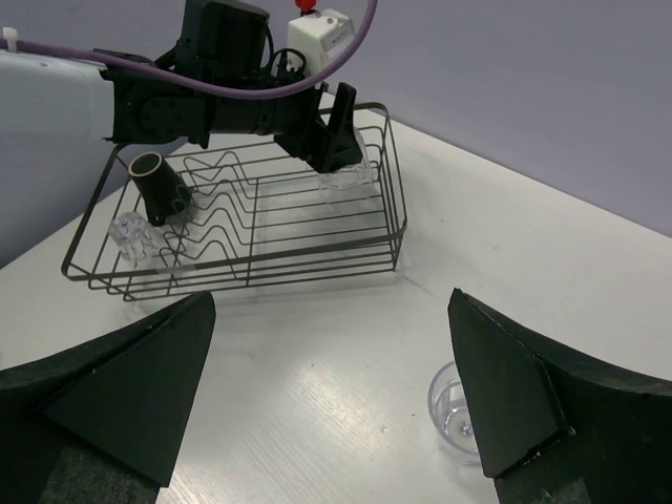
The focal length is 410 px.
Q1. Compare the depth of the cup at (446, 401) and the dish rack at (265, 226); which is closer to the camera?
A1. cup

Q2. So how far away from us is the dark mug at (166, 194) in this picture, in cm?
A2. 60.3

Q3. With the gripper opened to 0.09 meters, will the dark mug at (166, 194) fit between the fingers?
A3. Yes.

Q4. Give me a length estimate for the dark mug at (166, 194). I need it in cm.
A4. 9.6

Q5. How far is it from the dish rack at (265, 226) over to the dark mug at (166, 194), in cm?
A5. 15.0

